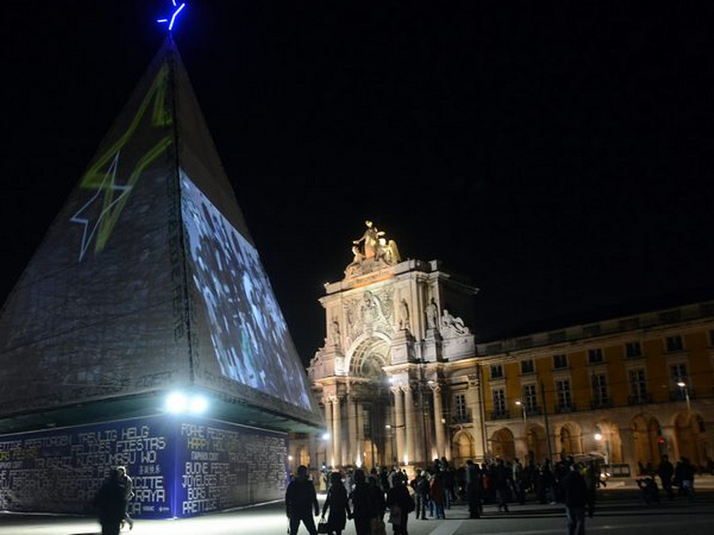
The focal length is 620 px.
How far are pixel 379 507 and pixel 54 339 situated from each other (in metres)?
9.27

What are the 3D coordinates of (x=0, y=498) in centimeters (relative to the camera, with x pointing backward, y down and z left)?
(-1548, 594, 913)

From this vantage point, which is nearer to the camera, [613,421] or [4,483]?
[4,483]

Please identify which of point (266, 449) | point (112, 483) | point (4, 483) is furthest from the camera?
point (266, 449)

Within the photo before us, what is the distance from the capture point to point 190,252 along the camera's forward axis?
45.9ft

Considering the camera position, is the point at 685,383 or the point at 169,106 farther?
the point at 685,383

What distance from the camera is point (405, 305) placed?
51503 millimetres

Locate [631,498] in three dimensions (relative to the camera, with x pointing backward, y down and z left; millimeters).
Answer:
(-21379, 7766, -9158)

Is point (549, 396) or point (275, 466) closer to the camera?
point (275, 466)

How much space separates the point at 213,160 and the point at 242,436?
30.1ft

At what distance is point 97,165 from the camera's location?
61.7ft

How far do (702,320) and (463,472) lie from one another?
2284cm

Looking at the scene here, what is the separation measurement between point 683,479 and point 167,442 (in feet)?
50.1

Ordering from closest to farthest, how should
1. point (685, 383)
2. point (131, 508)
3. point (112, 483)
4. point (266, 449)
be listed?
point (112, 483) < point (131, 508) < point (266, 449) < point (685, 383)

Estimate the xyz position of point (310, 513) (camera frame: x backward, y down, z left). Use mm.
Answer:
(-9452, 3745, 717)

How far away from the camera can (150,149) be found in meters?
16.8

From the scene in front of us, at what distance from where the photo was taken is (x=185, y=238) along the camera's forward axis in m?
14.0

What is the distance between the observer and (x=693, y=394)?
125ft

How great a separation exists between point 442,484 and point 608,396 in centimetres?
2790

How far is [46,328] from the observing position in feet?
48.2

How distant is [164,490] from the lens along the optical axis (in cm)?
1271

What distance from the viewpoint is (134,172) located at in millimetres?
16668

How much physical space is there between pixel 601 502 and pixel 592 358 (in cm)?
2379
